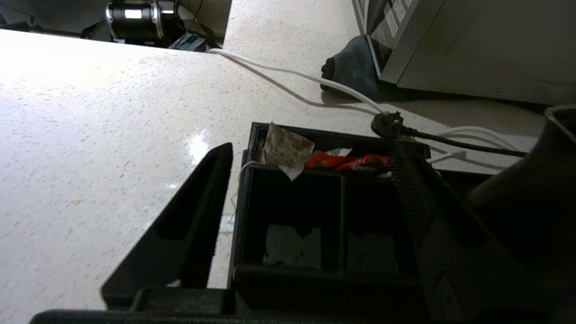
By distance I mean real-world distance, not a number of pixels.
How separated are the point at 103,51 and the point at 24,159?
18.5cm

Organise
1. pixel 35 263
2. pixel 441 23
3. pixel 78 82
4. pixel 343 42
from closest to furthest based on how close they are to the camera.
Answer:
1. pixel 35 263
2. pixel 441 23
3. pixel 78 82
4. pixel 343 42

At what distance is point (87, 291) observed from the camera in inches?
9.54

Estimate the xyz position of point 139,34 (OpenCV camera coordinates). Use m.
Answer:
(-0.576, -0.510, 1.113)

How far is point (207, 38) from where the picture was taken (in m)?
1.345

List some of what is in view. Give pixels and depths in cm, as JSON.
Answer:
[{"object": "low black two-compartment box", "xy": [292, 278], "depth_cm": 20.9}, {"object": "tea bag", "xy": [286, 148], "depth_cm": 23.1}, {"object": "kettle", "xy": [530, 189], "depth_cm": 18.7}]

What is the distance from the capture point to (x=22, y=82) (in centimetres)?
35.3

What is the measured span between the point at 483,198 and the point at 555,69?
28.1cm

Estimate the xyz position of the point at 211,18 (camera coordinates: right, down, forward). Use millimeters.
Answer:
(-377, -728, 1421)

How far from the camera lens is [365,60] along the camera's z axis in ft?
1.335

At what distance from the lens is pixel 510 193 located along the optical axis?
204 millimetres

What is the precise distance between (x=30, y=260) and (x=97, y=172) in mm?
94

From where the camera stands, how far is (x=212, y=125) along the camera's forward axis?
13.88 inches

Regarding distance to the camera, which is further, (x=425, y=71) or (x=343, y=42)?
(x=343, y=42)

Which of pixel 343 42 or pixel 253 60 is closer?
pixel 253 60

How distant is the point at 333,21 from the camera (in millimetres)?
510

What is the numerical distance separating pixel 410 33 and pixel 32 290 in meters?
0.443

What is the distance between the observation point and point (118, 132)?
331mm
